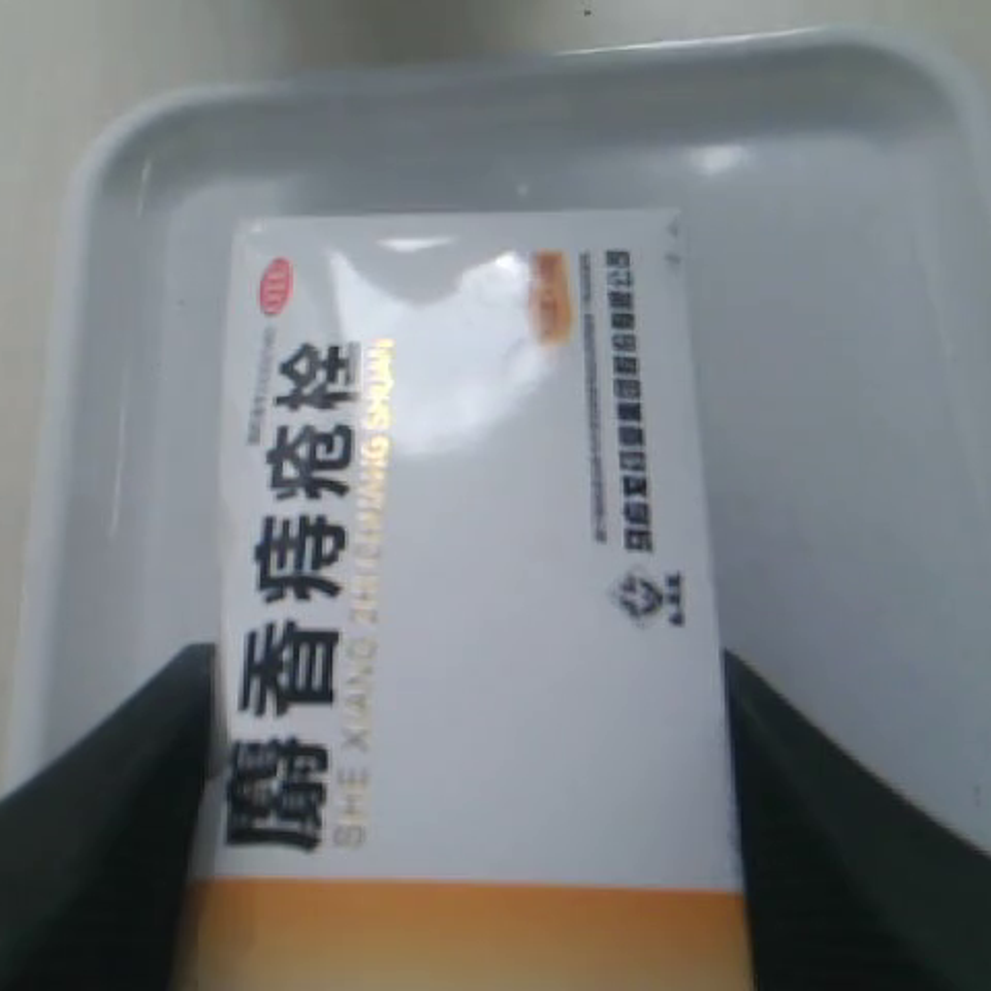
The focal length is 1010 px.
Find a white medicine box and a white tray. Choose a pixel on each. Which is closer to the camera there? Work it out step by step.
White medicine box: pixel (463, 599), depth ≈ 9.8 cm
White tray: pixel (917, 413), depth ≈ 19.4 cm
Depths: 9.8 < 19.4
Closer to the camera: white medicine box
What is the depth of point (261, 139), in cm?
22.5
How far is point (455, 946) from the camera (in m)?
0.082
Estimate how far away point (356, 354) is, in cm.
10.8
